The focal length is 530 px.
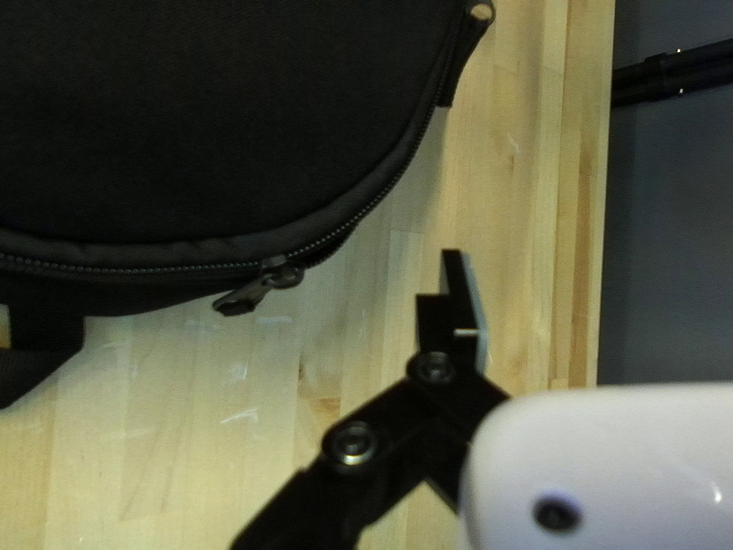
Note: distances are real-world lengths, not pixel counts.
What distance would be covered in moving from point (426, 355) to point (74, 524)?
205 mm

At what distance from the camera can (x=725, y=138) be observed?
0.503 m

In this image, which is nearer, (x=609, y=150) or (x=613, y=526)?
(x=613, y=526)

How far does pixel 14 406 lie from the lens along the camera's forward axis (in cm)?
22.7

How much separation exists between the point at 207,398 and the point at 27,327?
0.282ft

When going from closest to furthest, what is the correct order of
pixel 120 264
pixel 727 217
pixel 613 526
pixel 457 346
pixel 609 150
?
pixel 613 526
pixel 457 346
pixel 120 264
pixel 727 217
pixel 609 150

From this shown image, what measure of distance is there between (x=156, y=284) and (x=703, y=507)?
0.173m

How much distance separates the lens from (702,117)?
0.518 meters

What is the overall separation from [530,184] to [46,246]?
352mm

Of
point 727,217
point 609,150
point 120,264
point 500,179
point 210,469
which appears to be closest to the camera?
point 120,264

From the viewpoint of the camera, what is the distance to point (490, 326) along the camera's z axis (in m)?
0.398

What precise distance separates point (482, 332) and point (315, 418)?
0.207m

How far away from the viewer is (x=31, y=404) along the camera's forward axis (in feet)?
0.757

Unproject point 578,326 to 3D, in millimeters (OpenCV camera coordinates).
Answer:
(190, 46, 467)

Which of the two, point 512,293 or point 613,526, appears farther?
point 512,293

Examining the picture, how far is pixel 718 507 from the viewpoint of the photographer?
6.2cm

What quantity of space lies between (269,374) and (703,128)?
1.624 feet

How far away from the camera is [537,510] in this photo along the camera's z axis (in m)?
0.069

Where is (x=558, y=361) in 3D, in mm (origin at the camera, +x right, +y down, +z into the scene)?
(165, 74, 448)

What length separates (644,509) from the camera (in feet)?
0.213

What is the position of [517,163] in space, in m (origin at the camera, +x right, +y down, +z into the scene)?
(0.121, -0.089, 0.418)

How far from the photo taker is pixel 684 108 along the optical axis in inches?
20.92
